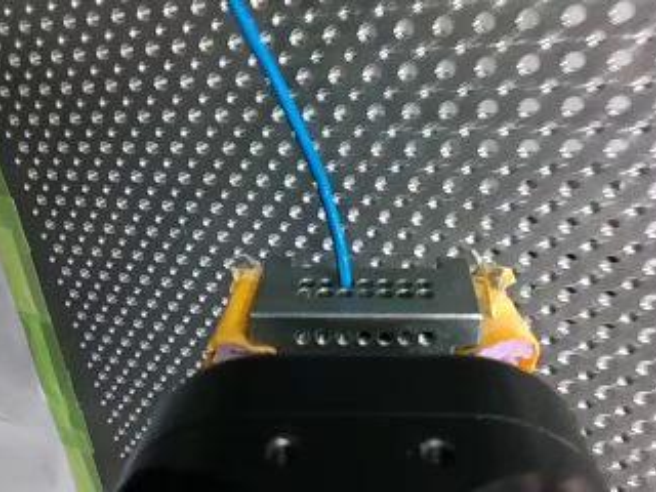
Let me check the distance from point (585, 162) to point (534, 158). (in metres) about 0.024 metres
Let me check the distance from point (167, 224) to point (111, 173). (in metres) about 0.052 metres
Let me check the distance from point (456, 187) to point (195, 306). (in metres) about 0.219 metres
